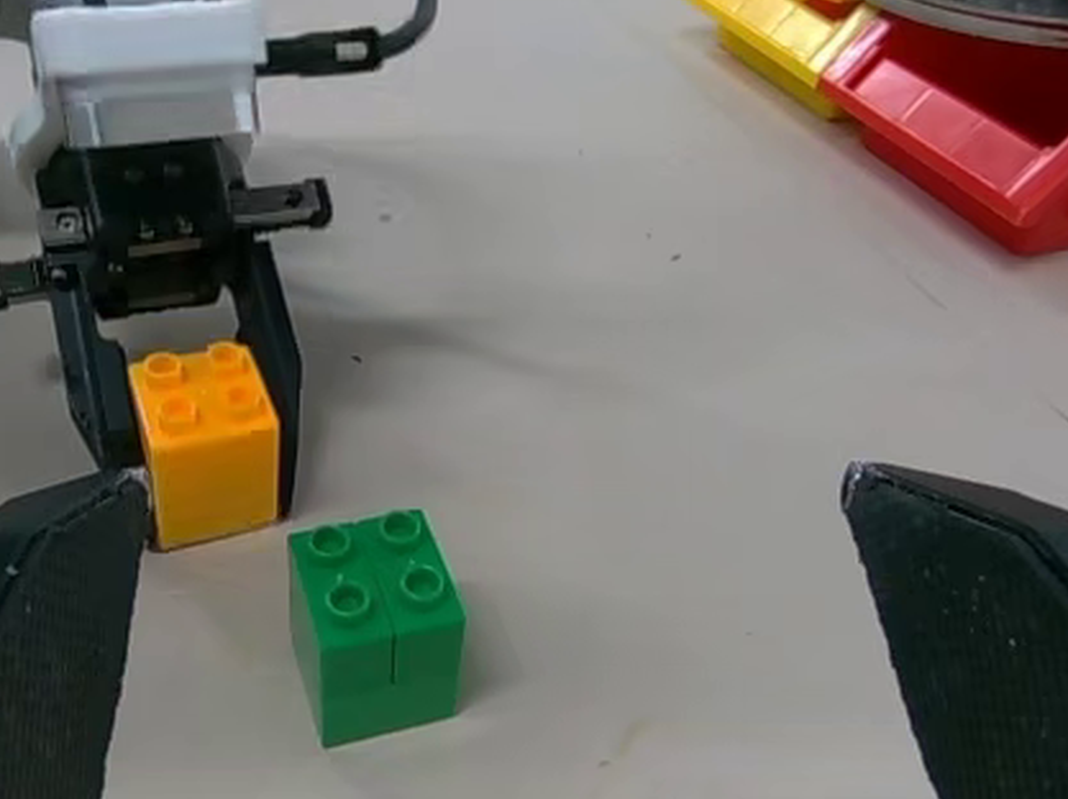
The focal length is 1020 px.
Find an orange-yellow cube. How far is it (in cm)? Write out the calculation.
Pixel: (206, 413)
Edges: (196, 355), (226, 534)
Size in the image = √((226 - 196)² + (534 - 355)²) = 181 px
Real size ≈ 4.5 cm
Depth = focal length × real size / size in the image = 1020 × 4.5 / 181 = 25.4 cm
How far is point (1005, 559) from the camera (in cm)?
7.7
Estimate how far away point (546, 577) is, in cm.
24.9
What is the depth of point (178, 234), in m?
0.264
